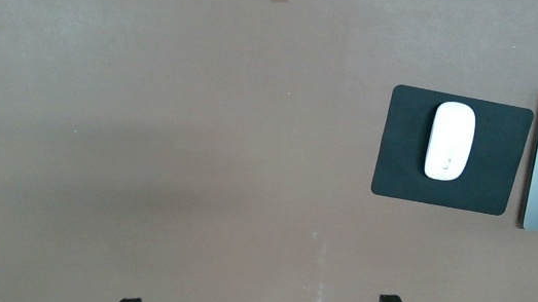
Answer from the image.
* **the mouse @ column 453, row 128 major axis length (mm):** 111
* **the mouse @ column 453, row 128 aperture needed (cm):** 6
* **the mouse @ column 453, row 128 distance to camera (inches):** 22
